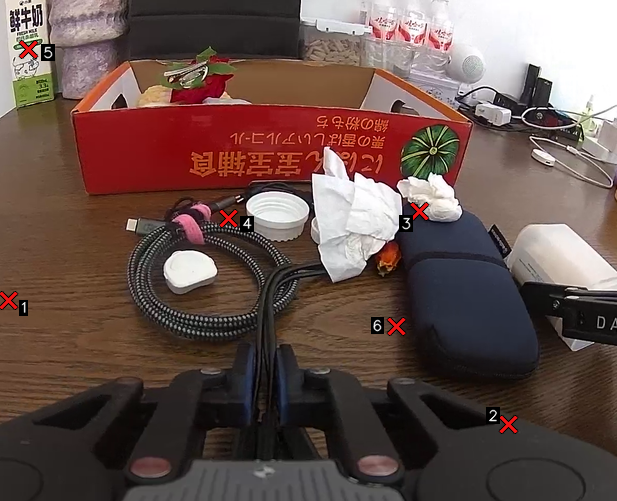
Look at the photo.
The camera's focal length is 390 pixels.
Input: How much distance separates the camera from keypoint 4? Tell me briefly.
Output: 26.6 cm.
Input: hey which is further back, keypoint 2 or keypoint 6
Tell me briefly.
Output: Keypoint 6 is further away.
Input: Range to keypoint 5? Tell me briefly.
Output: Estimated at 43.9 cm.
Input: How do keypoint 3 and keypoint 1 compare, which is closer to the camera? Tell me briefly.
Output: Keypoint 1 is closer to the camera.
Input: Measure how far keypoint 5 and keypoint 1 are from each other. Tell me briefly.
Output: approx 52.0 cm
